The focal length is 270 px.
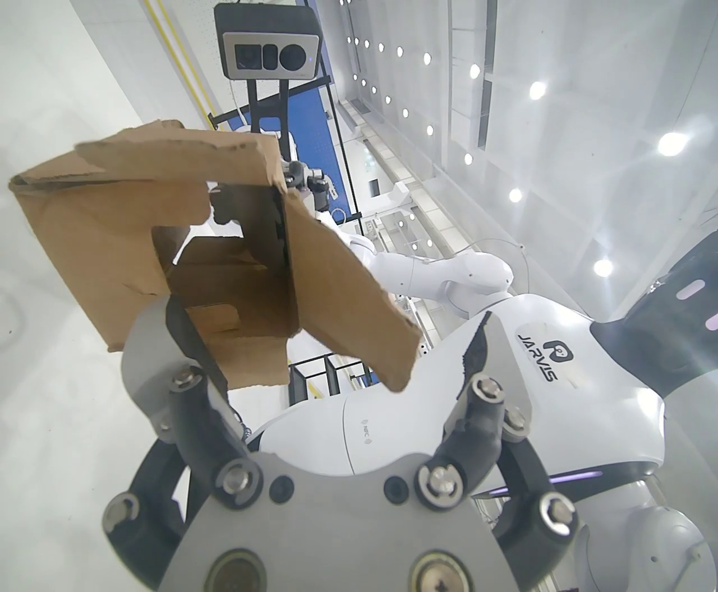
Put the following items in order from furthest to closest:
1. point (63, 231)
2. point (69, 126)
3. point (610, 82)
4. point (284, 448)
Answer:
point (610, 82)
point (284, 448)
point (69, 126)
point (63, 231)

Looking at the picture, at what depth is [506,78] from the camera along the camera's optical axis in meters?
3.335

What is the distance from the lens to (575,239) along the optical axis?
345.3 cm

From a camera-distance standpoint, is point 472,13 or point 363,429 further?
point 472,13

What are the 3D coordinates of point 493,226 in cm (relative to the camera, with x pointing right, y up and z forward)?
(264.2, 131.0, 462.1)

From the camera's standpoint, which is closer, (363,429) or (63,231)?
(63,231)

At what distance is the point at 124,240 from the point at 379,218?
254.28 inches

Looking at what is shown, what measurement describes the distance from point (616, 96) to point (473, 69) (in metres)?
2.090

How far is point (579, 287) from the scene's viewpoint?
3.666 metres

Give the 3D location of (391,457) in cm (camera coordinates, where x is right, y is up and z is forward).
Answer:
(7.5, -24.2, 41.0)

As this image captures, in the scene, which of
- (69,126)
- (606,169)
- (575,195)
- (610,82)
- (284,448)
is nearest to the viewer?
(69,126)

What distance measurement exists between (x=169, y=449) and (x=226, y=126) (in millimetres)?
3226

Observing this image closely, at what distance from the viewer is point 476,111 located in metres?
4.063

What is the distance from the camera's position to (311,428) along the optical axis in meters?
0.493

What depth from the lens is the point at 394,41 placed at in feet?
16.092

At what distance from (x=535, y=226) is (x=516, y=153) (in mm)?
1108

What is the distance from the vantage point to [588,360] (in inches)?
12.97

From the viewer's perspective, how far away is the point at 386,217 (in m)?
6.198

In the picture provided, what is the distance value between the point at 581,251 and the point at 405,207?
3540 mm

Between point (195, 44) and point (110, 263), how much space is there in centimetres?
308.8

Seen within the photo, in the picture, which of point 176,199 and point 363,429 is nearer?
point 176,199

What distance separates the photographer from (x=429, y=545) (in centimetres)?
4.9

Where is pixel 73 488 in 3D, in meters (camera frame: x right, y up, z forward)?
(-0.234, -0.162, 0.207)
